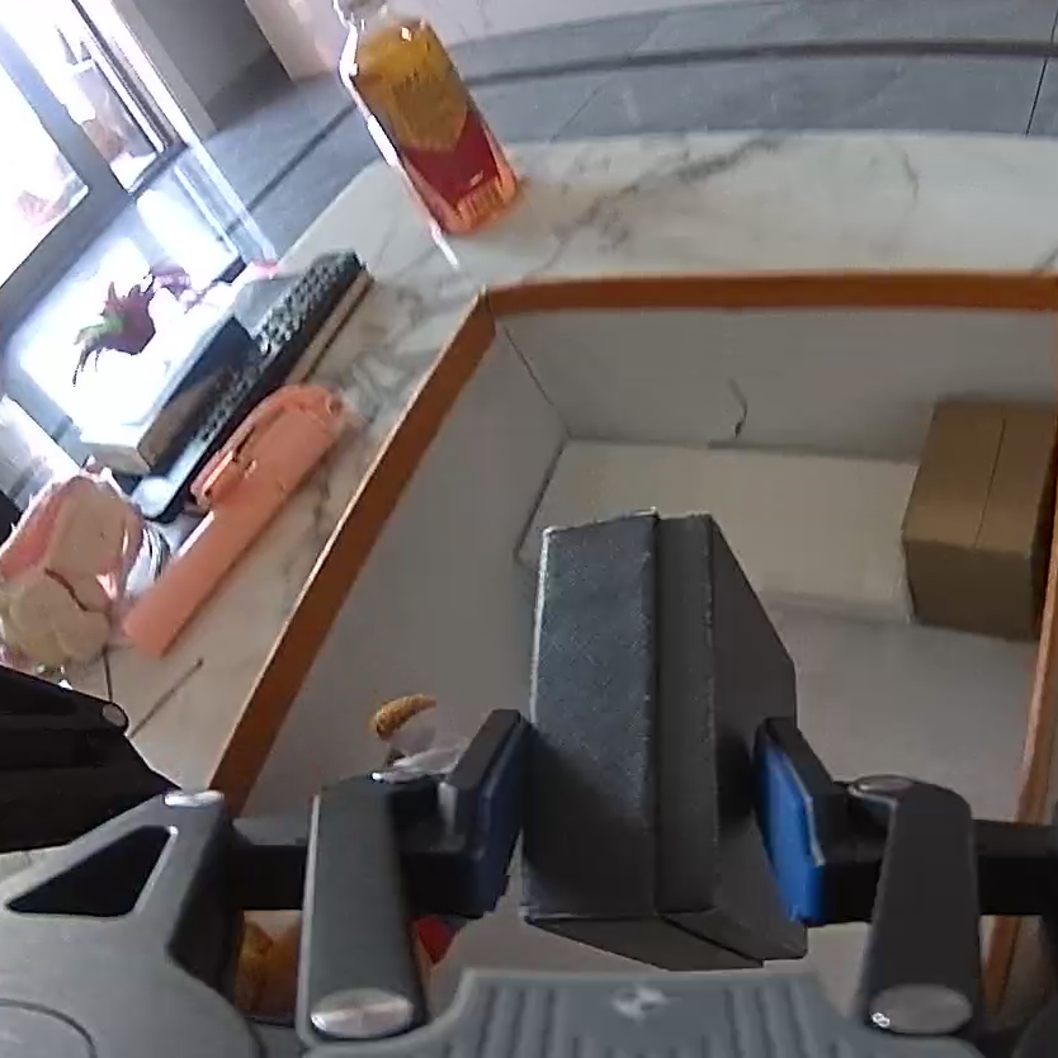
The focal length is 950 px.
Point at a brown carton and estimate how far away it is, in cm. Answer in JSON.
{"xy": [974, 530], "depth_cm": 27.7}
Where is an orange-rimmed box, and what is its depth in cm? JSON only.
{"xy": [770, 405], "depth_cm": 34.2}
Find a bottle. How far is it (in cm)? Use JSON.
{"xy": [396, 66], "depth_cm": 51.7}
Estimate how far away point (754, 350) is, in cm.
32.4
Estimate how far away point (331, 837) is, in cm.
8.0
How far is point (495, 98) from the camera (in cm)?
176.4
